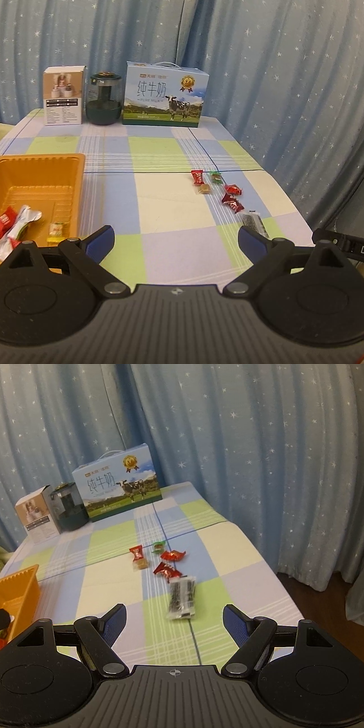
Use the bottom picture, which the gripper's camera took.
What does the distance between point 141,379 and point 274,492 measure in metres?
0.78

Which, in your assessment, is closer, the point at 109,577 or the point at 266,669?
the point at 266,669

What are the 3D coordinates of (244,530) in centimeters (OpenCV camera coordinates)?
(31.1, -7.9, 102.6)

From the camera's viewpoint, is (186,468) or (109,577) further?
(186,468)

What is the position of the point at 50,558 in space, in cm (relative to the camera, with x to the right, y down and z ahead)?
(-42.1, 3.5, 57.6)

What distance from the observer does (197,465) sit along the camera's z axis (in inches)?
33.84

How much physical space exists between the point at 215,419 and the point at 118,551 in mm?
643

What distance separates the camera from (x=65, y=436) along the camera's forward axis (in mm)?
779

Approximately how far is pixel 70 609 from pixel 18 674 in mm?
403

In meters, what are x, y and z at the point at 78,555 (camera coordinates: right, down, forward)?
(-0.295, 0.026, 0.549)

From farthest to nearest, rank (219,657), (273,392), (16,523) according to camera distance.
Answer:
(16,523), (273,392), (219,657)

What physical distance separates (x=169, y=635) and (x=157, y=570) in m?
0.15

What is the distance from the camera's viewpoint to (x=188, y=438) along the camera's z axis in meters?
0.79

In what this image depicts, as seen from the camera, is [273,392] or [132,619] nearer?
[132,619]

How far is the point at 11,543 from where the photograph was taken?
48.30 inches

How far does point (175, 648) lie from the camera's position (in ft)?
0.93

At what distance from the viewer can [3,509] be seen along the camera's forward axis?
1.03m

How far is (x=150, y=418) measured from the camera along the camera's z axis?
0.71 m

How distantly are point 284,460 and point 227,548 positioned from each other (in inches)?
26.92

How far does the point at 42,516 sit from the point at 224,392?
844 millimetres

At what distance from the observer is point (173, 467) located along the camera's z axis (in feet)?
2.83

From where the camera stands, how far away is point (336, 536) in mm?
882

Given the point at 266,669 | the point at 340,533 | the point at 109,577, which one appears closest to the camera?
the point at 266,669
